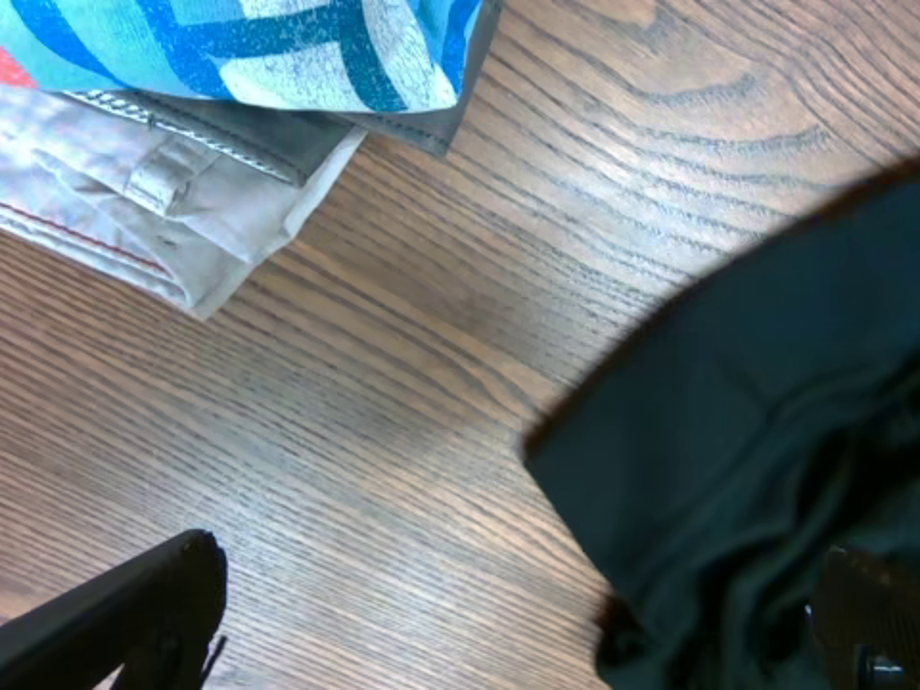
**which direction should the robot hand go, and how much, to face the blue striped cloth at (x=357, y=56) straight on
(in cm) Leave out the unit. Positive means right and up.**
[-3.0, 7.0]

**how much further forward from fingertips to the blue striped cloth at (x=357, y=56)
(in cm) Leave out the unit.**
5.7

